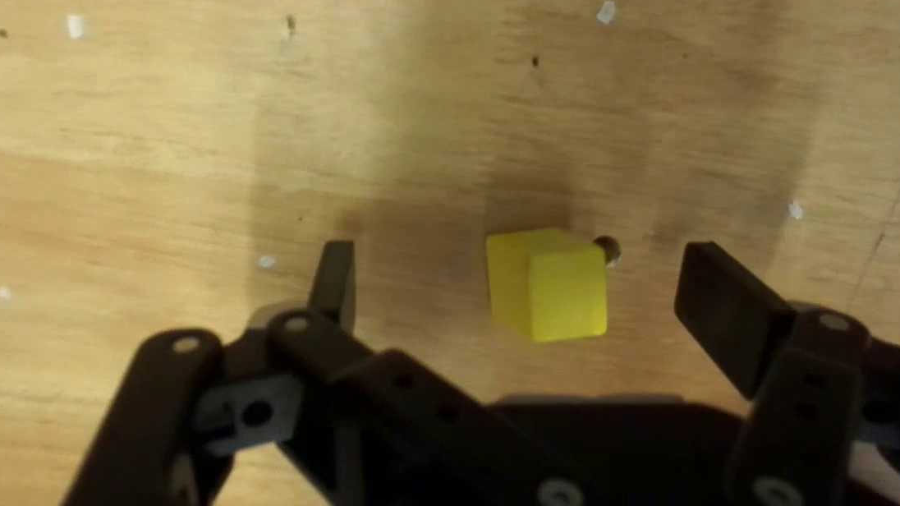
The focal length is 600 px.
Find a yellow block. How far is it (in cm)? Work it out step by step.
Pixel: (550, 290)
Opposite edges: (490, 289), (605, 280)
Size in the image = √((605 − 490)² + (289 − 280)²) = 115 px
Real size ≈ 3.4 cm
Depth = focal length × real size / size in the image = 600 × 3.4 / 115 = 17.7 cm
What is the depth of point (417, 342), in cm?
19.5
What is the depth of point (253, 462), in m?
0.213
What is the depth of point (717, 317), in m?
0.141
